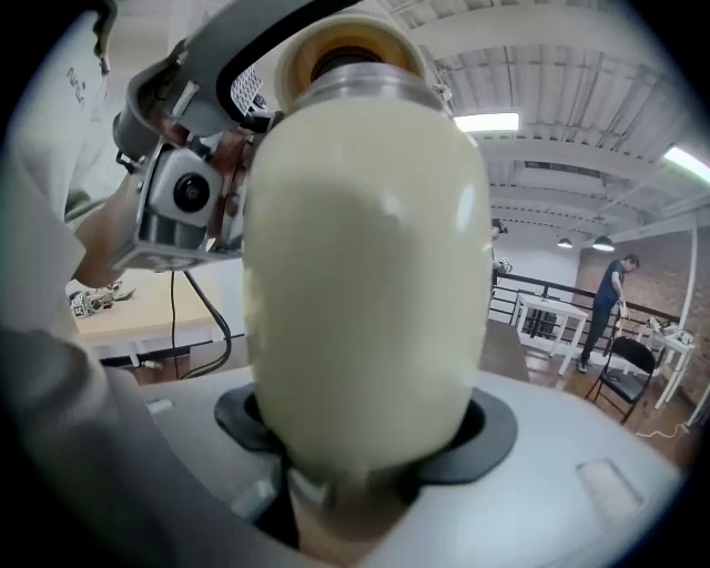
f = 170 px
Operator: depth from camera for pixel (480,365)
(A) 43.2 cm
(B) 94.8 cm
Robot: (A) 43.2 cm
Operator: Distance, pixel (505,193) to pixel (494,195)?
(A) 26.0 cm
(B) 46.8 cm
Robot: (A) 26.0 cm
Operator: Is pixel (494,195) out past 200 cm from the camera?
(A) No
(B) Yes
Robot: (B) Yes
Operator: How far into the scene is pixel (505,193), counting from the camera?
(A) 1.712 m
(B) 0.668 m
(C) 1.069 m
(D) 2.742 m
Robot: (D) 2.742 m
